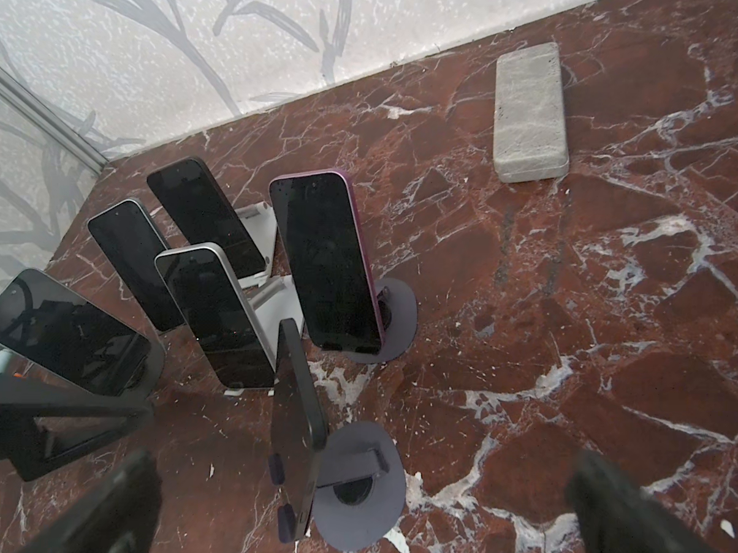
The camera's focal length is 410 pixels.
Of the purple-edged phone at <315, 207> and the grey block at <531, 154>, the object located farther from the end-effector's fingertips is the grey block.
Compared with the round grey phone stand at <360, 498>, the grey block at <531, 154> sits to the right in the photo.
